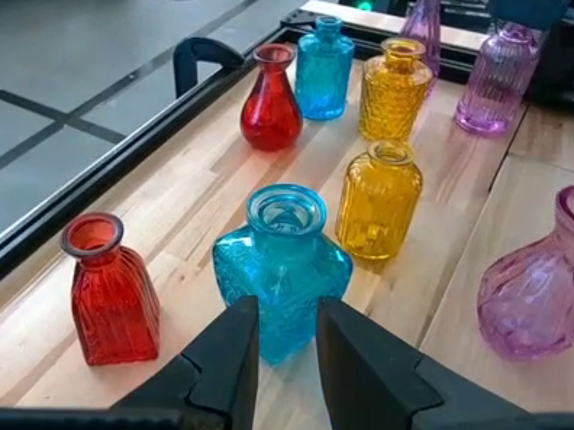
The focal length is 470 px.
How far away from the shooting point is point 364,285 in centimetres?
39.3

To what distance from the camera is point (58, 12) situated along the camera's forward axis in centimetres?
295.4

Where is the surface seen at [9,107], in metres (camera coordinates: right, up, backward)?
(-1.312, 0.507, -2.129)

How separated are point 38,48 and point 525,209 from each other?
2.86 m

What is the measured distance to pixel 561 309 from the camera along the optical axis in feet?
0.88

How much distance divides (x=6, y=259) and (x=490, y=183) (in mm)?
472

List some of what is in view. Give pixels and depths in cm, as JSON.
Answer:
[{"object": "cyan vase", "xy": [283, 267], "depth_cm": 27.1}, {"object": "red vase", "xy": [110, 290], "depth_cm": 28.4}]

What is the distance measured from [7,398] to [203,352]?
1.000 ft

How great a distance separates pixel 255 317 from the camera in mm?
92

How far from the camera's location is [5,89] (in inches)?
88.49

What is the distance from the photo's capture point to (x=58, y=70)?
2410 millimetres

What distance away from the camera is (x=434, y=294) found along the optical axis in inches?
15.41

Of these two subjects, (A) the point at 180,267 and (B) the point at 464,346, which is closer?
(B) the point at 464,346

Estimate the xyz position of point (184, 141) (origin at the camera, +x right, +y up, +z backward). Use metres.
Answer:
(-0.117, 0.084, -0.530)

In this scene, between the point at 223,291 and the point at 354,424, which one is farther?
the point at 223,291

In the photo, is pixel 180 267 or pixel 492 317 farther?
pixel 180 267

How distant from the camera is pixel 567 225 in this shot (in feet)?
0.79

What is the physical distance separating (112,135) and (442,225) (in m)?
1.84
